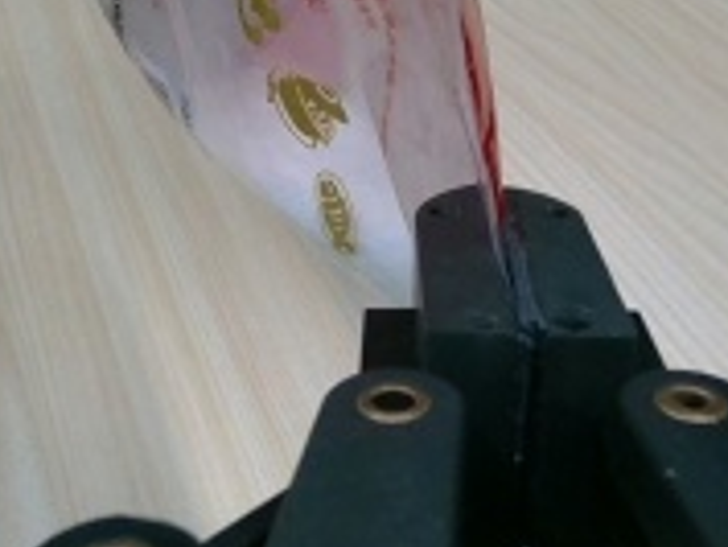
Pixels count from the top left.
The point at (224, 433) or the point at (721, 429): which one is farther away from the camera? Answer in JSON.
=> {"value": "point at (224, 433)"}
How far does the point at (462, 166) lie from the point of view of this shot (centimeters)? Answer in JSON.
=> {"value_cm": 11.7}
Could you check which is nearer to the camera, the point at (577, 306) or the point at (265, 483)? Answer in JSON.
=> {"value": "point at (577, 306)"}
